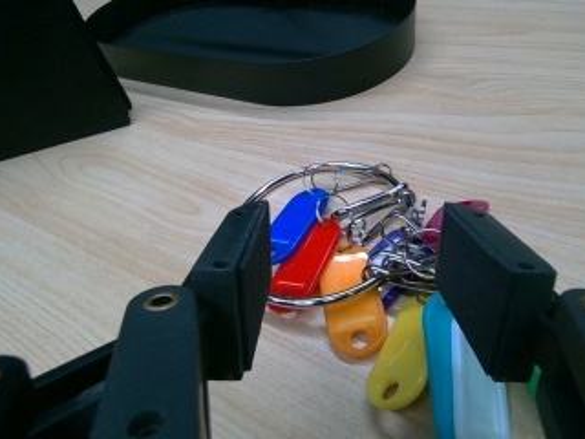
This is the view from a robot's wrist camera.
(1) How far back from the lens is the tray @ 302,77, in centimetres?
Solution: 24.1 cm
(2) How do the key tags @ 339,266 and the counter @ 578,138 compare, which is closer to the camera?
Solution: the key tags
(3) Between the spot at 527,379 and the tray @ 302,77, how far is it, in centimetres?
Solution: 20.8 cm
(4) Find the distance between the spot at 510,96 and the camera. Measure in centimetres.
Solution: 22.1 cm
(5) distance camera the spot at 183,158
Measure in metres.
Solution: 0.241 m
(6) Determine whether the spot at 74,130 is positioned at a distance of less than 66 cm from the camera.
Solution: yes
